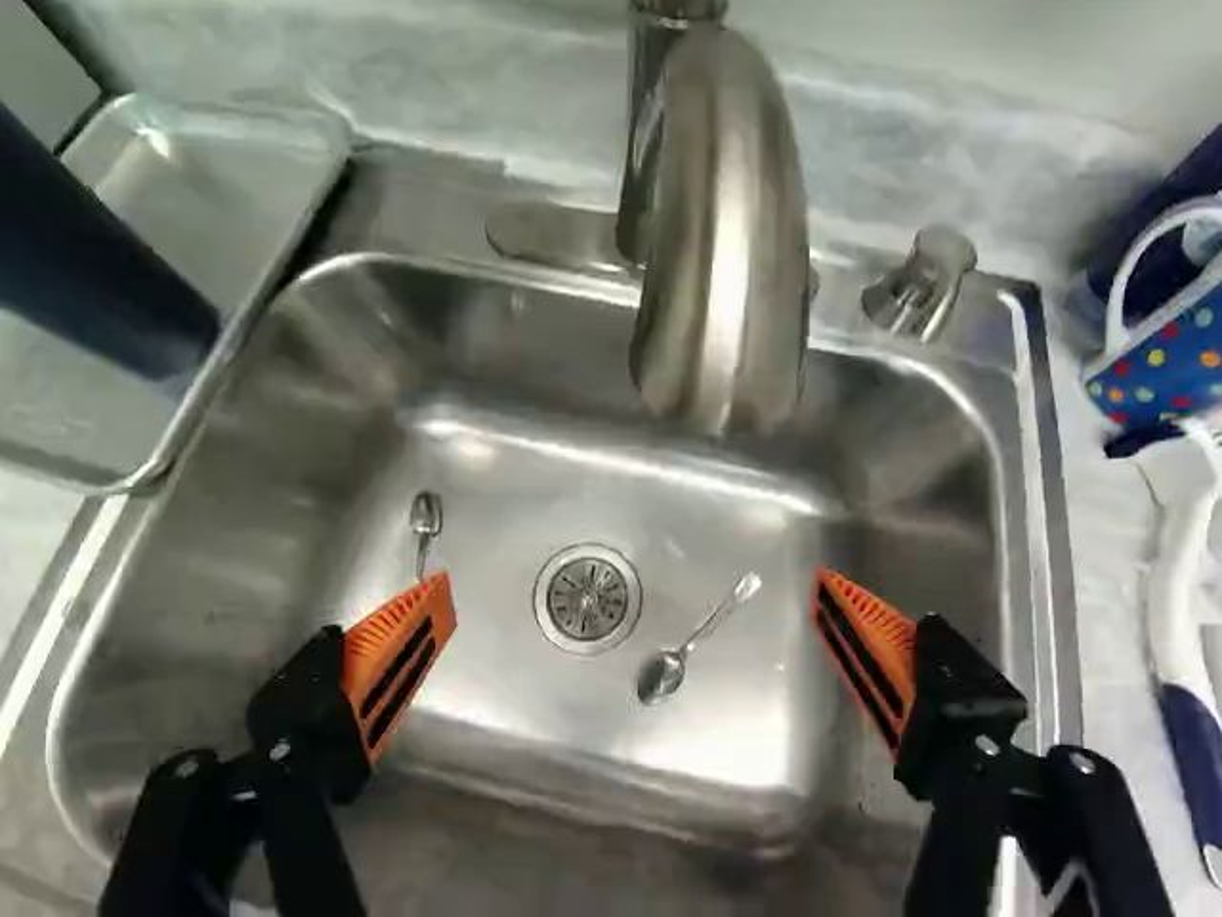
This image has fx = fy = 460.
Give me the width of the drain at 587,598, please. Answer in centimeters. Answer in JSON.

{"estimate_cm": 11.2}

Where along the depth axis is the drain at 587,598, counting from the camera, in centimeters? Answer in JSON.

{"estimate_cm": 48.5}

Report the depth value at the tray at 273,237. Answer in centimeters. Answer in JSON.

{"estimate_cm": 35.3}

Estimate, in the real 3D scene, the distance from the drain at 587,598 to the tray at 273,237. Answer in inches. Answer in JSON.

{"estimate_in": 16.4}

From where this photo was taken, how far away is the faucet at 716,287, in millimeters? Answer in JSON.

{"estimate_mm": 114}

